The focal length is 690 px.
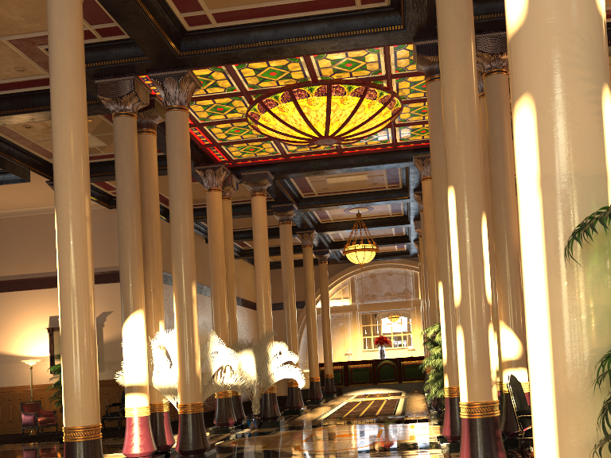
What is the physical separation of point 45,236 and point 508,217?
14.4 metres

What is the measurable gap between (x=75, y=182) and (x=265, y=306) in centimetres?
903

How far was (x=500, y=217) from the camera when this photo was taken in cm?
985

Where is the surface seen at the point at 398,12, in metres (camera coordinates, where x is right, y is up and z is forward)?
(1.26, 2.94, 10.04)

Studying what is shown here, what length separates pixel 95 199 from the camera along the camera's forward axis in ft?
59.7

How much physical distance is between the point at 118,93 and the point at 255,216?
19.2ft

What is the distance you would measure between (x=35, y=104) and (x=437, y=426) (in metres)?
9.20

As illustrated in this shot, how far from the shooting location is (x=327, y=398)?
2581 cm

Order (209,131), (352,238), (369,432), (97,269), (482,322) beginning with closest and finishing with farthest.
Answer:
(482,322) → (369,432) → (209,131) → (97,269) → (352,238)

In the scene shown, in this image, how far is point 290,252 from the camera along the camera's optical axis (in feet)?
64.1

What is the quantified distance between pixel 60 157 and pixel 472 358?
179 inches

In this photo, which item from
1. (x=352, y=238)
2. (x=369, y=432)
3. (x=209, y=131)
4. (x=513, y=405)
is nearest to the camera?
(x=513, y=405)

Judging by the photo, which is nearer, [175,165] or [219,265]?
[175,165]

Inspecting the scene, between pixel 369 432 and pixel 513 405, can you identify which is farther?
pixel 369 432

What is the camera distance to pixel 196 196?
64.3ft

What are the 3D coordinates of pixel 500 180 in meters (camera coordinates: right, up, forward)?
(2.76, 0.68, 9.93)

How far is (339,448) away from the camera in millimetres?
10680

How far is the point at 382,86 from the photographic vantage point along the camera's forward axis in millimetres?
12578

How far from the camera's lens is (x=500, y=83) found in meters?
10.2

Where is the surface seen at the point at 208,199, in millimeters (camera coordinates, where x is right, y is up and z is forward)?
(-2148, 609, 15662)

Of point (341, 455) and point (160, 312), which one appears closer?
point (341, 455)

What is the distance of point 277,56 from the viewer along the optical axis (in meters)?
10.6

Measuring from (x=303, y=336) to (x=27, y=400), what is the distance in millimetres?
14771
